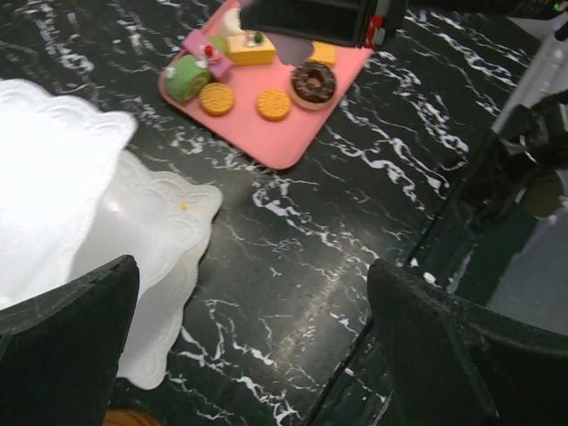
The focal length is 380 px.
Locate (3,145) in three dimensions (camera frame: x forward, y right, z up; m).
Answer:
(0.217, -0.168, 0.040)

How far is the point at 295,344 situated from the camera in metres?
0.472

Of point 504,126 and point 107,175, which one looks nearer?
point 107,175

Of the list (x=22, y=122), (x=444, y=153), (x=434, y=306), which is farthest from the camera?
(x=444, y=153)

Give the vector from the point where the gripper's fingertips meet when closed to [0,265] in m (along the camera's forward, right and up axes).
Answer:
(0.048, -0.142, -0.010)

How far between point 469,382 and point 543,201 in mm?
625

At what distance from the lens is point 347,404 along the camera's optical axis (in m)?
0.468

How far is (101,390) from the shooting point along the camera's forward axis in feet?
0.362

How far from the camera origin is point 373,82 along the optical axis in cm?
59.2

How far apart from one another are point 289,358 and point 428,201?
11.48 inches

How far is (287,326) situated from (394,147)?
29.7 centimetres

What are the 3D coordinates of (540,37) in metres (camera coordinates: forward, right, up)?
(0.676, 0.432, 0.296)

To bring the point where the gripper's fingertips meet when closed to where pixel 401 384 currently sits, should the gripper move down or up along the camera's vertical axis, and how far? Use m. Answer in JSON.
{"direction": "down", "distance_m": 0.032}

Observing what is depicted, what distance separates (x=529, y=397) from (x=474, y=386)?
16 mm

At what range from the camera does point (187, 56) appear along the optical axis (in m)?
0.492

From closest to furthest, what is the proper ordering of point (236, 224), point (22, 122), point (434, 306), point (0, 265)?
point (434, 306) < point (0, 265) < point (22, 122) < point (236, 224)

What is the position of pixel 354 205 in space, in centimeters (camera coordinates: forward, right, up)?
(53.6, 9.6, 1.0)

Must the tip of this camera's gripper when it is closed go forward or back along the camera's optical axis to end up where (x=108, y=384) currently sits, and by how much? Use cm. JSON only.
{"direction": "back", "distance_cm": 3.3}

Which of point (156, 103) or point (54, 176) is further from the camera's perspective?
point (156, 103)

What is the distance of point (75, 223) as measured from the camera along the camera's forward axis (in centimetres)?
20.5

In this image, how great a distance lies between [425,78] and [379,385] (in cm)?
45.6

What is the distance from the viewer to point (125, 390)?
420 millimetres

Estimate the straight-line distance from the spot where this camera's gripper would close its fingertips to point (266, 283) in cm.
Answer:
34.2

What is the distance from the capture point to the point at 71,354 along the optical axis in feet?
0.301

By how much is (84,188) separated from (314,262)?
0.338 metres

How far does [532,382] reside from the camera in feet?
0.207

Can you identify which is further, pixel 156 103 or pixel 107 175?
pixel 156 103
